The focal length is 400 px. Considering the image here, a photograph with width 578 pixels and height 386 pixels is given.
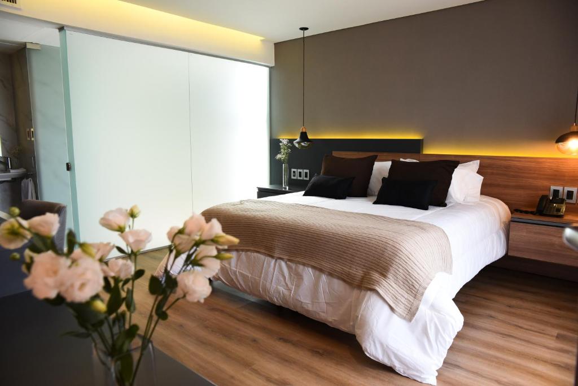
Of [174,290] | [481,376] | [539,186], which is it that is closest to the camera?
[174,290]

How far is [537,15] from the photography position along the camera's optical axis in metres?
3.37

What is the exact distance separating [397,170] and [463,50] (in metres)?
1.35

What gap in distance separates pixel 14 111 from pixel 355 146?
3.76 meters

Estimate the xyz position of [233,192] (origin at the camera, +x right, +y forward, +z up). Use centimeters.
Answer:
(-70, 511, 1)

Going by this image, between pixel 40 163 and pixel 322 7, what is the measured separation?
10.9ft

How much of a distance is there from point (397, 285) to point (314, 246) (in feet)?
1.84

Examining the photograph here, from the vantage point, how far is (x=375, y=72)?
14.4ft

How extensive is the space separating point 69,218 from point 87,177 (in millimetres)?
454

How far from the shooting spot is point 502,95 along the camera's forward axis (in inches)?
142

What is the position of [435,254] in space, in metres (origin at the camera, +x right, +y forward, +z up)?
(0.85, 2.33, -0.36)

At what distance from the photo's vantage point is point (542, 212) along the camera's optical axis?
322 centimetres

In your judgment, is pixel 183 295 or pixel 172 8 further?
pixel 172 8

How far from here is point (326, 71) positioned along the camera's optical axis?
480 cm

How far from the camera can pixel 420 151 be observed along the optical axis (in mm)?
4102

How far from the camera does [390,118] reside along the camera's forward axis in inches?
170

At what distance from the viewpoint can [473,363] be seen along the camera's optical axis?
2.18 metres

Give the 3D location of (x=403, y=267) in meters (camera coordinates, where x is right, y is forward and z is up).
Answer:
(0.61, 2.14, -0.40)

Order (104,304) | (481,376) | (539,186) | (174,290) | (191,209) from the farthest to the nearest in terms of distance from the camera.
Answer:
(191,209)
(539,186)
(481,376)
(174,290)
(104,304)

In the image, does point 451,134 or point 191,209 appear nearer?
point 451,134

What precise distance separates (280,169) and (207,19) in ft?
6.77

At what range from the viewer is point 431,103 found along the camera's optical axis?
13.2 feet

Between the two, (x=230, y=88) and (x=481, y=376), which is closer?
(x=481, y=376)
